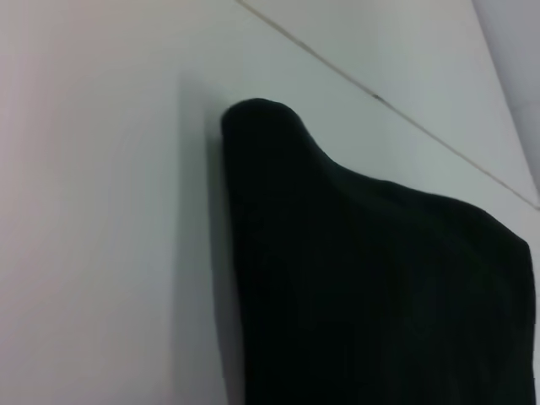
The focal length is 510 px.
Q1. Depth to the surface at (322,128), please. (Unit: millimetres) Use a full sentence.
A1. The surface at (322,128) appears at a camera distance of 322 mm.

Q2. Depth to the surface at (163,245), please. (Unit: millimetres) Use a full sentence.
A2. The surface at (163,245) appears at a camera distance of 194 mm.

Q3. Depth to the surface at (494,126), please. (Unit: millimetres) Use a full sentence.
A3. The surface at (494,126) appears at a camera distance of 661 mm.

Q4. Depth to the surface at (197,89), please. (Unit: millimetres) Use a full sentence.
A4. The surface at (197,89) appears at a camera distance of 243 mm.

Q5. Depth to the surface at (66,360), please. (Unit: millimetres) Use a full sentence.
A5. The surface at (66,360) appears at a camera distance of 151 mm.

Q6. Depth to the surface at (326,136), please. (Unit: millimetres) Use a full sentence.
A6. The surface at (326,136) appears at a camera distance of 323 mm.

